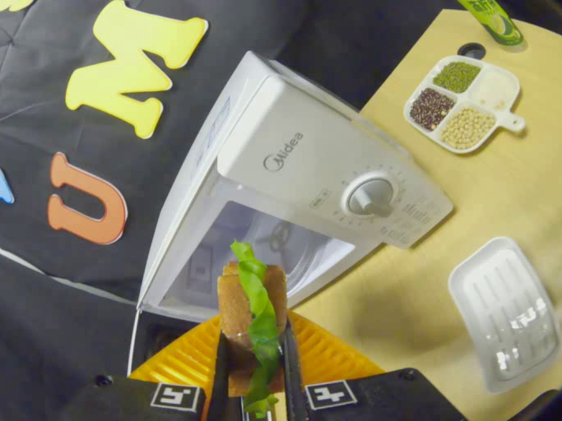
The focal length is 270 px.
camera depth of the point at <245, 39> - 455 mm
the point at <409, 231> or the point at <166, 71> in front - the point at <409, 231>
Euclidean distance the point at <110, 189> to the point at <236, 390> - 749 mm
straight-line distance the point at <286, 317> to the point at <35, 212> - 1030 mm
